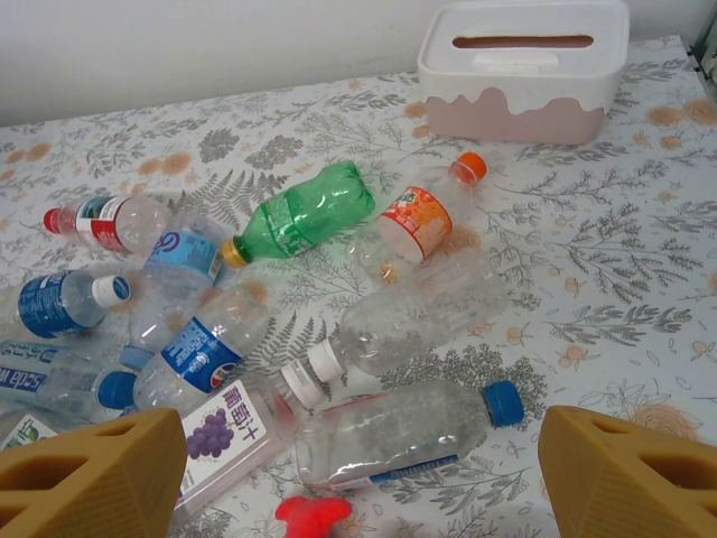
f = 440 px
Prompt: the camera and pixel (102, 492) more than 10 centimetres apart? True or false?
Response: False.

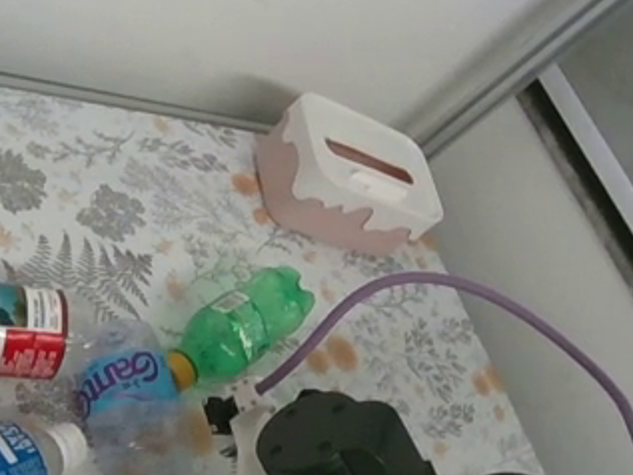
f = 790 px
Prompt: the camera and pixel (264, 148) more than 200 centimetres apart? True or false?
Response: False.

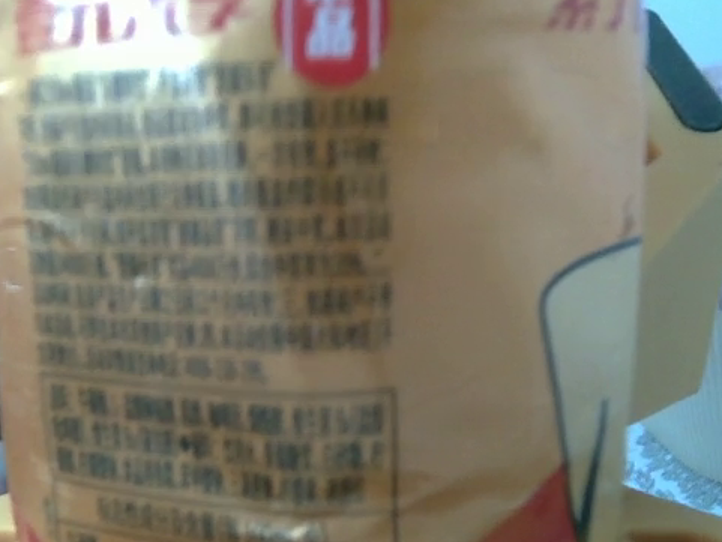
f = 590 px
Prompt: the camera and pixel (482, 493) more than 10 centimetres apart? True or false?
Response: False.

